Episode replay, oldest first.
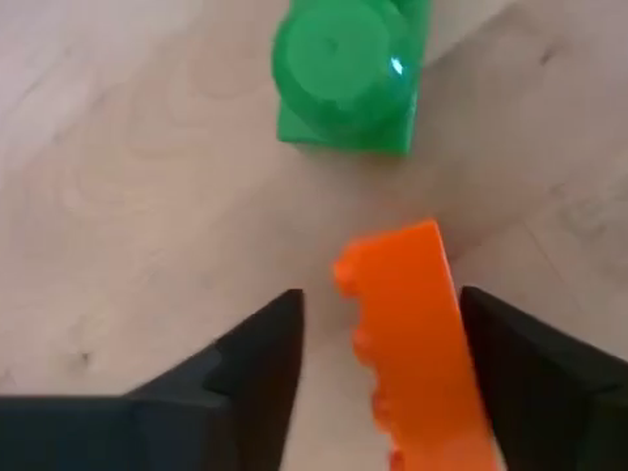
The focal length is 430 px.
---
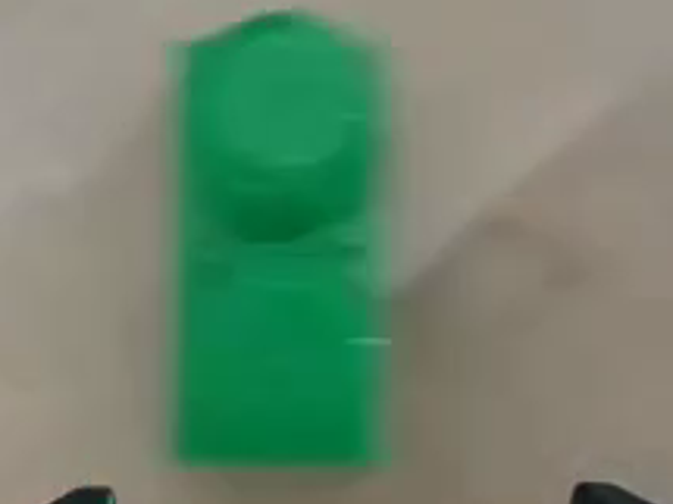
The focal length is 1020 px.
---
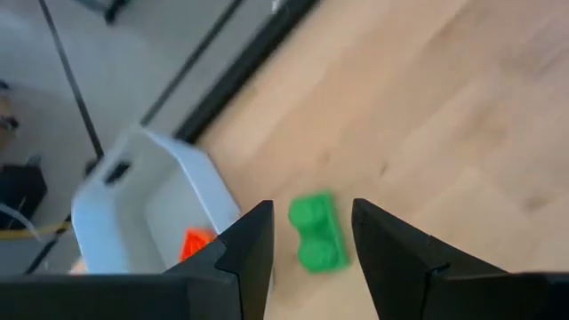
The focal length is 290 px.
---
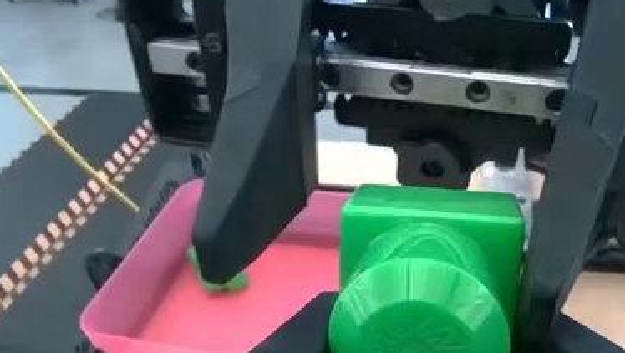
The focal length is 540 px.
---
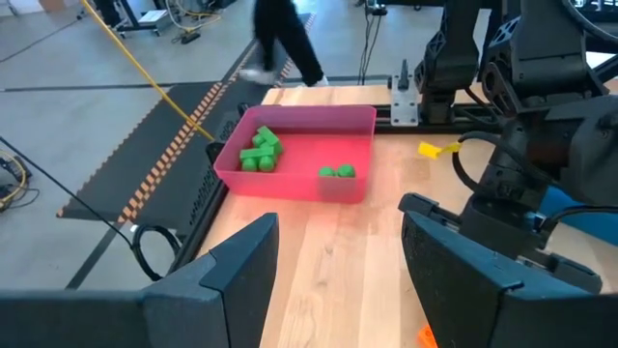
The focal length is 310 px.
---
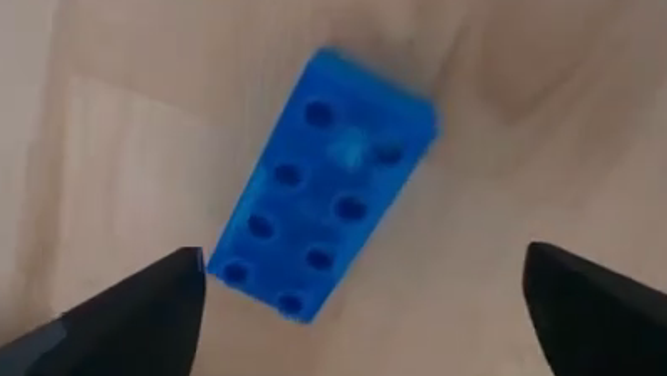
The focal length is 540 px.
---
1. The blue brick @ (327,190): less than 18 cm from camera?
Yes.
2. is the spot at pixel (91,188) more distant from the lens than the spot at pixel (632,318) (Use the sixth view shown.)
Yes.
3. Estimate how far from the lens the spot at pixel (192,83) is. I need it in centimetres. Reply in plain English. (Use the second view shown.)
Looks like 13.3 cm.
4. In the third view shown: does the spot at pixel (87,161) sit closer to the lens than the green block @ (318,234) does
No.
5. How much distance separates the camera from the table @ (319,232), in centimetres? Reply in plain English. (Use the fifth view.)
It's 47.0 cm away.
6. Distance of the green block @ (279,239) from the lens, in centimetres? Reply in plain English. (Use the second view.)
I'd estimate 13.5 cm.
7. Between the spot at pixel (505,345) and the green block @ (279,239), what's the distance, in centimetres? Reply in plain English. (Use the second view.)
Just about 4.8 cm.
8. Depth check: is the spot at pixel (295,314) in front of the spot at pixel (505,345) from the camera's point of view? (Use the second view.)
Yes.
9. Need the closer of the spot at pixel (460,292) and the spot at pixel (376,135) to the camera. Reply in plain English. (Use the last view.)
Pretty sure it's the spot at pixel (376,135).
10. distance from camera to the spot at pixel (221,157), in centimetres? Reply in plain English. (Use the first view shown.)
I'd say 11.7 cm.
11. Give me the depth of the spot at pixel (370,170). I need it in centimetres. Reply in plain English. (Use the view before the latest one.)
It's 54.3 cm away.
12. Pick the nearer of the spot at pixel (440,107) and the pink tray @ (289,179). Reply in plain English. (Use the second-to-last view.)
The pink tray @ (289,179), it seems.
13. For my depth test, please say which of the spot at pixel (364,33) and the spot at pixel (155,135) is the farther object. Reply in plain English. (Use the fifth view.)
The spot at pixel (364,33), by depth.
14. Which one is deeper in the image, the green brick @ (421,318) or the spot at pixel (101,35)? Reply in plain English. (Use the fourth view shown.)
I'd go with the spot at pixel (101,35).
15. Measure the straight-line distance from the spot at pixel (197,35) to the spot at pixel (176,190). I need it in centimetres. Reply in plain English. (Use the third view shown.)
About 150.4 cm, straight-line.
